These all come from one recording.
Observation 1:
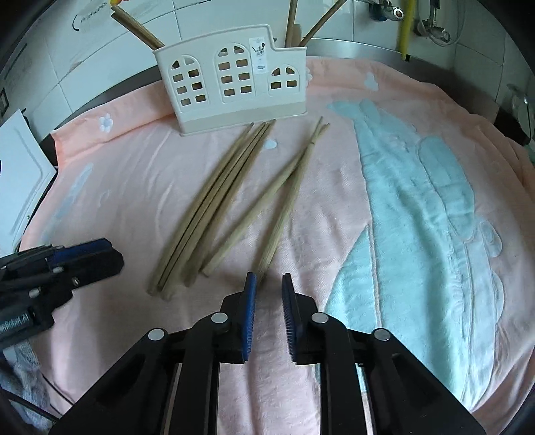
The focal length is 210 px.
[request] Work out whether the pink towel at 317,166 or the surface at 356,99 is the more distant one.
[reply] The surface at 356,99
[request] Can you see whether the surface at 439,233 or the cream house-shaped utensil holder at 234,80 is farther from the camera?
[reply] The cream house-shaped utensil holder at 234,80
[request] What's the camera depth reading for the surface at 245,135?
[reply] 24 cm
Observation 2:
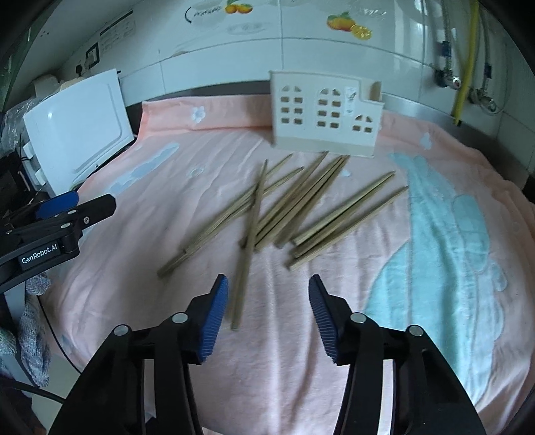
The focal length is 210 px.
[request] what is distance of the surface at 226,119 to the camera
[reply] 43 cm
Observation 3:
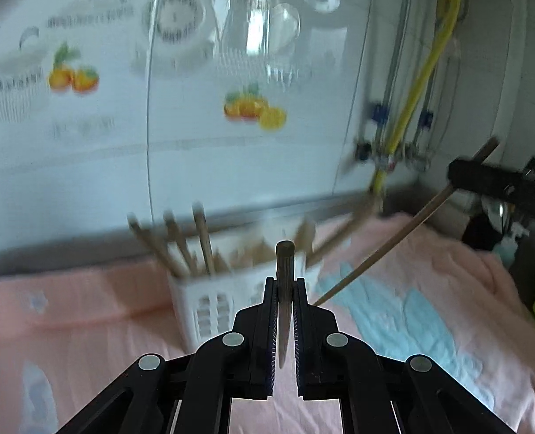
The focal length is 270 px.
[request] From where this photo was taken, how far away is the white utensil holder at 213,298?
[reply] 26 cm
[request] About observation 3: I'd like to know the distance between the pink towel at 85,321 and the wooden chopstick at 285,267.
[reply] 35 cm
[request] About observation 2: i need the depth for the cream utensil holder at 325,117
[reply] 29 cm
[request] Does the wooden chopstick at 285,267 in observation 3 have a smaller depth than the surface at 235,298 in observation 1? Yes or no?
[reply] No
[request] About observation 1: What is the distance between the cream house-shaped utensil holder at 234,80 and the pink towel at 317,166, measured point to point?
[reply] 16 cm
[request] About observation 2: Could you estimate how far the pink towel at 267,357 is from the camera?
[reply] 12 cm
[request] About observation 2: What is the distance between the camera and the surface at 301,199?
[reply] 24 cm
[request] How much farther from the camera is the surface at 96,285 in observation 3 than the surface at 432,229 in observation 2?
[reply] 11 cm
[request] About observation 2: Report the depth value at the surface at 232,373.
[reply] 12 cm
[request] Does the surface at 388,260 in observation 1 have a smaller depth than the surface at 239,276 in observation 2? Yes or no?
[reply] Yes
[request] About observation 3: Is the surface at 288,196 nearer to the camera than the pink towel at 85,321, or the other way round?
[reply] The pink towel at 85,321
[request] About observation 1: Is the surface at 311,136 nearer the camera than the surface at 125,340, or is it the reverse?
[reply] The surface at 125,340
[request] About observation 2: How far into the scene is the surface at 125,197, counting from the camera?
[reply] 28 cm
